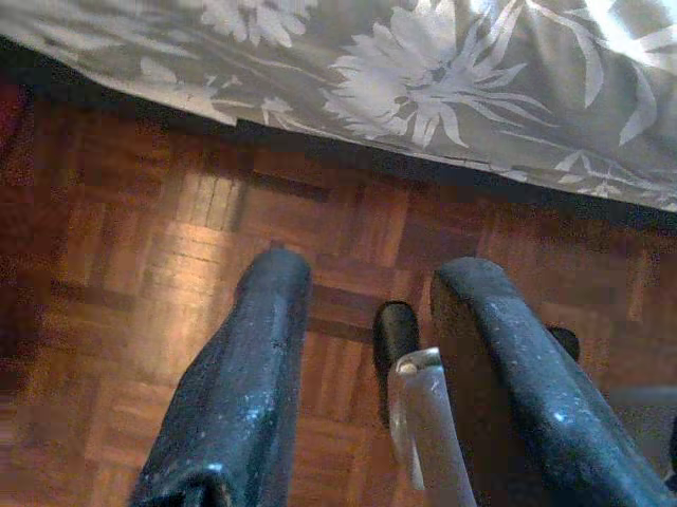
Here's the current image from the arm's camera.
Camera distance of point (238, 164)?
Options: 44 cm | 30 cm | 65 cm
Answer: 65 cm
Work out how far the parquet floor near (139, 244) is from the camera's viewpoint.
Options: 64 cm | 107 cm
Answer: 64 cm
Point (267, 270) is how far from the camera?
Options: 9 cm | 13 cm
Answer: 9 cm
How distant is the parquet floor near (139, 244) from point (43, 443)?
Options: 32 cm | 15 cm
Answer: 32 cm
